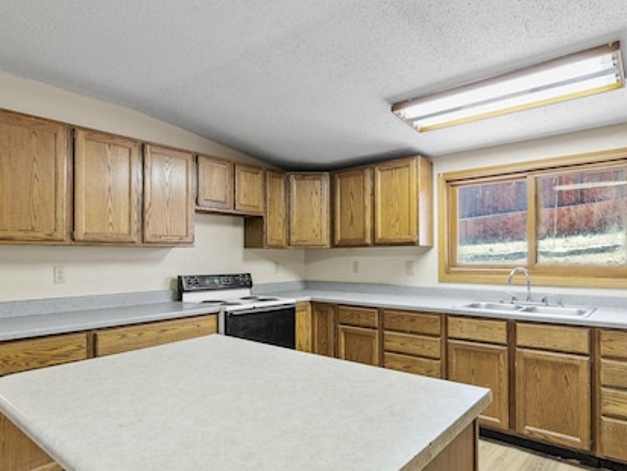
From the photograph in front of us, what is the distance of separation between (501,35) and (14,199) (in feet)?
8.83

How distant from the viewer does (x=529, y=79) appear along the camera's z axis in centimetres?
231

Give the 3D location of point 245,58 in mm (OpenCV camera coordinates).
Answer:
(-384, -970, 2439)

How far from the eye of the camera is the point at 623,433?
7.74 feet

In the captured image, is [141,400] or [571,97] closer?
[141,400]

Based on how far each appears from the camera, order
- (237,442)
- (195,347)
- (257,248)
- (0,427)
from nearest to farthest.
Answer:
(237,442), (195,347), (0,427), (257,248)

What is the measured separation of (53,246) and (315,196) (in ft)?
7.41

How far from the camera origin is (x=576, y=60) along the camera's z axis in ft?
6.88

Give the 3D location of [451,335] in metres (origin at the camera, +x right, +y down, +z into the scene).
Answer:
(0.97, 0.71, 3.03)

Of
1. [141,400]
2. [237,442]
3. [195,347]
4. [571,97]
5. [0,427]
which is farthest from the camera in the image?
[571,97]

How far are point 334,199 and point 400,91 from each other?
1.60m

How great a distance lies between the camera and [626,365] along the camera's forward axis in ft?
7.82

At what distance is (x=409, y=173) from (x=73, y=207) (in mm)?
2557

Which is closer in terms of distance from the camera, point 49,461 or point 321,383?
point 321,383

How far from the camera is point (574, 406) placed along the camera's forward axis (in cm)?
252

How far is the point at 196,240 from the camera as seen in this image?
12.1 ft

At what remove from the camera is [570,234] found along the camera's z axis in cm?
324

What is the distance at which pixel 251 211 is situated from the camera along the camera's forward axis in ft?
12.7

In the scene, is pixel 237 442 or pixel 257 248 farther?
pixel 257 248

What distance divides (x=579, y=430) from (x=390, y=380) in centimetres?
195

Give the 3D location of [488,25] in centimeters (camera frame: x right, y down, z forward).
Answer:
(77, -93, 201)

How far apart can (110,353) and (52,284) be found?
757mm

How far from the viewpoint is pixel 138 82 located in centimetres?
277
